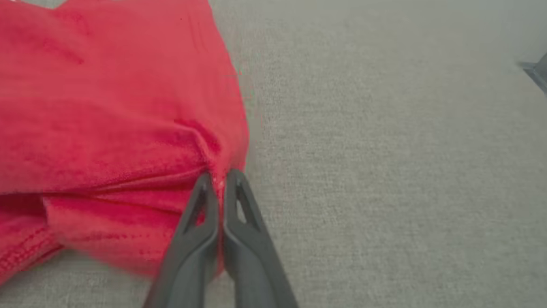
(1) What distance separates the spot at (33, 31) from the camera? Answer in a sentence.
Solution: From the lens, the spot at (33, 31) is about 146mm away.
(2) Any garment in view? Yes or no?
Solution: Yes.
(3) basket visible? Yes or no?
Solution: No.
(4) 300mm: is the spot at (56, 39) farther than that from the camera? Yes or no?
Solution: No.
